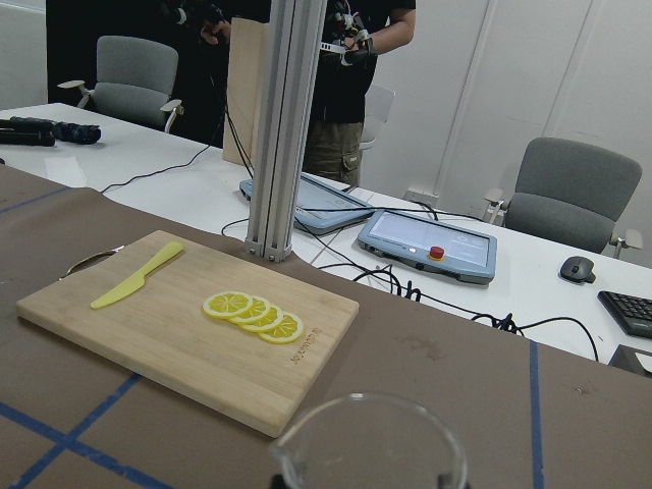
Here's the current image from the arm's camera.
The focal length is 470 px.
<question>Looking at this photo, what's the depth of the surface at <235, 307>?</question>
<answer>56 centimeters</answer>
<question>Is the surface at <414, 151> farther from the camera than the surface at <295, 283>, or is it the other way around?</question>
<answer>The surface at <414, 151></answer>
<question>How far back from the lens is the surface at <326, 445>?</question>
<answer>39 centimeters</answer>
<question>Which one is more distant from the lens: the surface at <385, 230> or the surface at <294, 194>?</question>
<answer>The surface at <385, 230></answer>
